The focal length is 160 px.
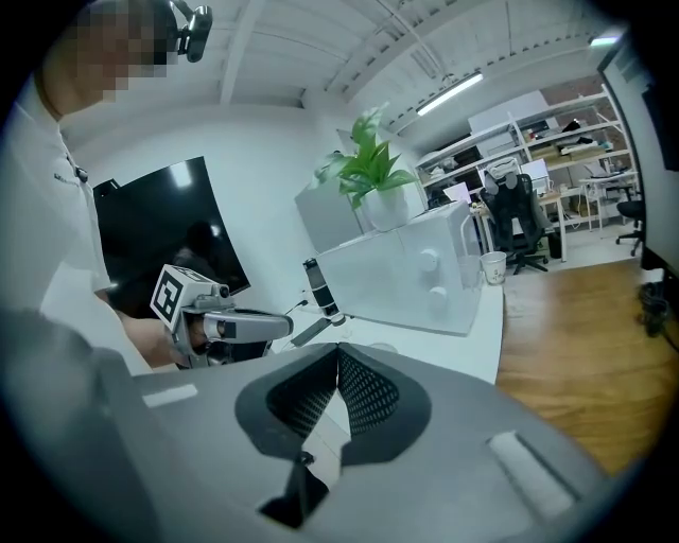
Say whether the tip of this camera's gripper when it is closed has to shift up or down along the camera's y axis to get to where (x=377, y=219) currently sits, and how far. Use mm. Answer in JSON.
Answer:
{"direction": "up", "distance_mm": 152}

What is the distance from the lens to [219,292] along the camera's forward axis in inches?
8.02

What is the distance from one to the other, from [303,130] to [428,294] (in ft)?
6.291

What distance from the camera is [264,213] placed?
1104 mm

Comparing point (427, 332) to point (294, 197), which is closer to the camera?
point (427, 332)

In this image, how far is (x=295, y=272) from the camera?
47.96 inches

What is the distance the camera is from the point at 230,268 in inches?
24.93

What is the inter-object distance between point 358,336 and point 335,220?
0.770m

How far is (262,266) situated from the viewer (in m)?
1.074

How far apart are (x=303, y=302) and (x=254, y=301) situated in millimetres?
434

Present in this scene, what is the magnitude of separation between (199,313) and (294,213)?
121.1 cm

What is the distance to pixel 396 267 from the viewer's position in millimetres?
338

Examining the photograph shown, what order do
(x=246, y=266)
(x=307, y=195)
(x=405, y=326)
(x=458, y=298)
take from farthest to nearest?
1. (x=307, y=195)
2. (x=246, y=266)
3. (x=405, y=326)
4. (x=458, y=298)

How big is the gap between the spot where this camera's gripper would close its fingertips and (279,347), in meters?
0.561

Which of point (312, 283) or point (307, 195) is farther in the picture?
point (307, 195)

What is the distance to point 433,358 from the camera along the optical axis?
0.267 metres

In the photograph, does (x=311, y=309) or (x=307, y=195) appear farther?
(x=307, y=195)

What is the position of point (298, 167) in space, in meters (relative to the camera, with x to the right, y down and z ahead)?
(-0.376, -0.913, 1.294)

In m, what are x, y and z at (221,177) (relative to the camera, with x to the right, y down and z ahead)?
(-0.867, -0.657, 0.921)

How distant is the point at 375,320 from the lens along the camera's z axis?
496mm

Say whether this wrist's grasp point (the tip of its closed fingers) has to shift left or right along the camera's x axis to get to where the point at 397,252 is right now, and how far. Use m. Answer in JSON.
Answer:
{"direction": "right", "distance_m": 0.126}

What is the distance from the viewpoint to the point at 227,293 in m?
0.219

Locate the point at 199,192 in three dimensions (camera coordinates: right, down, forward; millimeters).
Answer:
(-646, -347, 560)

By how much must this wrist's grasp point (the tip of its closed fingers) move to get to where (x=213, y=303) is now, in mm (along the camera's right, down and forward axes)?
(-167, -3, 78)

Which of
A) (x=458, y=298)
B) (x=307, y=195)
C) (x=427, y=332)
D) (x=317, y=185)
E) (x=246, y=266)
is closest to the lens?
(x=317, y=185)

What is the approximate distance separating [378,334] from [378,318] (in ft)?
0.172

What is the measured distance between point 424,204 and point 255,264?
3.090m
